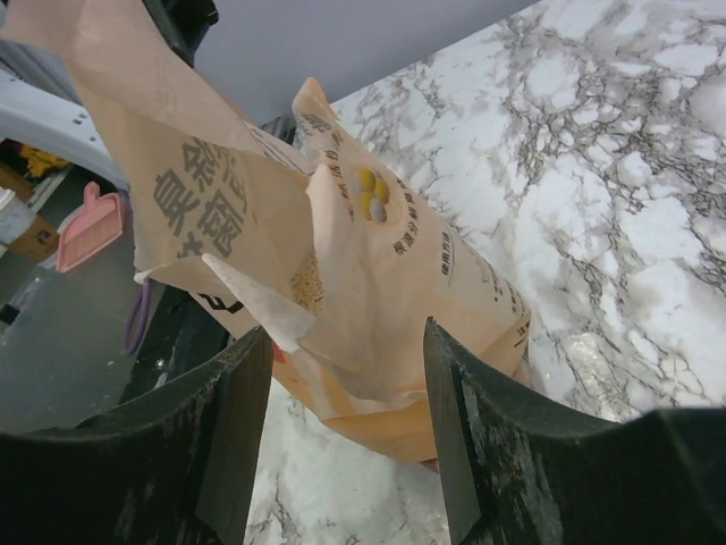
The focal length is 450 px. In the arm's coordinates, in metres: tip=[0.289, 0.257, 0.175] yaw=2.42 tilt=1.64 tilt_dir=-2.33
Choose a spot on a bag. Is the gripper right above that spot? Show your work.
Bag: at (321, 250)
Going straight down, the gripper lands at: (474, 487)
Gap right in the image ≈ 0.009 m (measured parallel to the ground, though from here the point appears left of the landing spot)
Gap up in the image ≈ 0.003 m
Image right, in the arm's axes = (cos(yaw), sin(yaw)) = (cos(2.42), sin(2.42)) = (-0.751, 0.661)
Image up, in the arm's axes = (-sin(yaw), cos(yaw)) = (-0.661, -0.751)
Move = gap right * image right + gap up * image up = 0.009 * (-0.751, 0.661) + 0.003 * (-0.661, -0.751) = (-0.009, 0.004) m
New position = tip + move = (0.289, 0.257) + (-0.009, 0.004) = (0.280, 0.261) m
Distance to move = sqrt((-0.009)^2 + 0.004^2) = 0.010 m
Lined up (within 0.02 m)? 0.010 < 0.02, so yes
